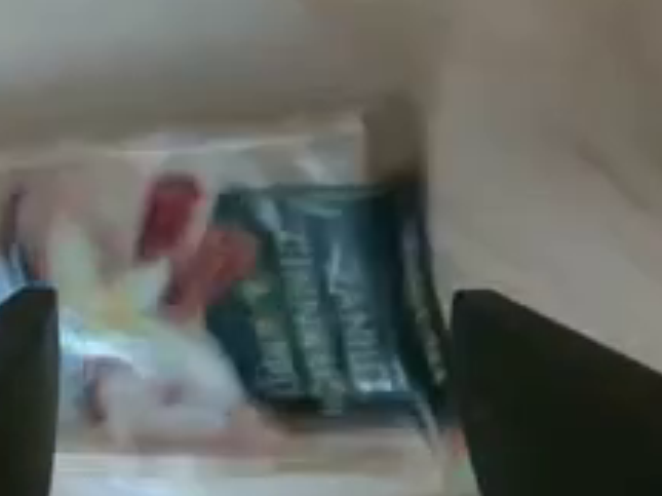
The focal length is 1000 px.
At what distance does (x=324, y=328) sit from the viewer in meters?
0.14

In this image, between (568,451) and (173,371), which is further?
(173,371)

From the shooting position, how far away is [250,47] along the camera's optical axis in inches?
4.39

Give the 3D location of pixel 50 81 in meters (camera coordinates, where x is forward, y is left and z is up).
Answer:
(0.117, 0.034, 0.020)

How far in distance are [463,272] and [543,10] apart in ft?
0.12

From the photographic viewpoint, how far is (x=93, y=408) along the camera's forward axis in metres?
0.15

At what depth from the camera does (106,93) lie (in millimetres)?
118

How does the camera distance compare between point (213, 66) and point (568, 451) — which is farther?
point (213, 66)

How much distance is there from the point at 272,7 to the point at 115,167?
0.102 feet

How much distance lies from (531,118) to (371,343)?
4.0 cm

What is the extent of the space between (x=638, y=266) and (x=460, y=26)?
3.8 cm

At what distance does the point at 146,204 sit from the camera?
12.8cm

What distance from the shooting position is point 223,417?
0.15m

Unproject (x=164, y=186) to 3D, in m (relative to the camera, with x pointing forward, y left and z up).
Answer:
(0.125, 0.021, 0.008)

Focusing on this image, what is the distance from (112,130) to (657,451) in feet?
0.24

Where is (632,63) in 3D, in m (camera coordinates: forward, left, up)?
(0.108, -0.031, 0.019)

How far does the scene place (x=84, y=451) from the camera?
0.16m

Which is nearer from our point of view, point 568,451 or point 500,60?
point 568,451

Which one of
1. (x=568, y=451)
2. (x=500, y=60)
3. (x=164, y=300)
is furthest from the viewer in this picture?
(x=164, y=300)

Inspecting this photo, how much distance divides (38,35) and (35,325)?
0.04m

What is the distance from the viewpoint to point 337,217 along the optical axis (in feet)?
0.41

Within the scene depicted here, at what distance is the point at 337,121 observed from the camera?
0.382 ft

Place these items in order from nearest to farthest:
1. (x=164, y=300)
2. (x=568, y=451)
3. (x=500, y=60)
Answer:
1. (x=568, y=451)
2. (x=500, y=60)
3. (x=164, y=300)
